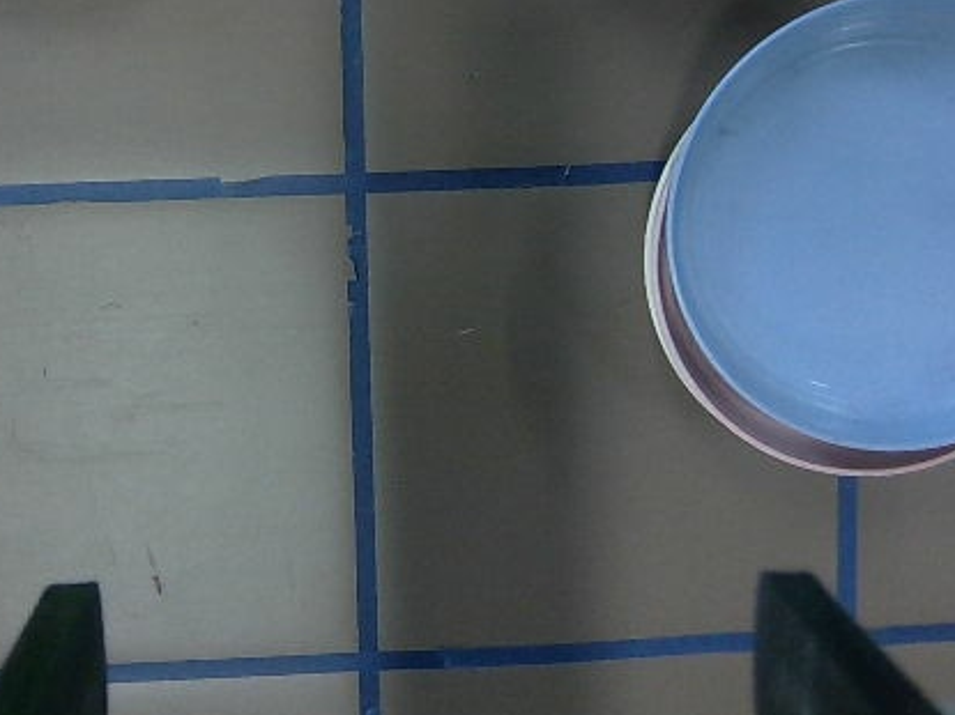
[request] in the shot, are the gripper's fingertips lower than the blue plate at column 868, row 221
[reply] yes
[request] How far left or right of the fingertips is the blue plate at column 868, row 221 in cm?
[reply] 23.6 cm to the right
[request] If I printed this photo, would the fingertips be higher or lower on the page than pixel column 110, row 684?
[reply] higher
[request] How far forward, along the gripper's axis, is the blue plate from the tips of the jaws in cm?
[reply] 35.3 cm
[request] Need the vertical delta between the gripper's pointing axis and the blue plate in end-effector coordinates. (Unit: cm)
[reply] 1.7 cm up
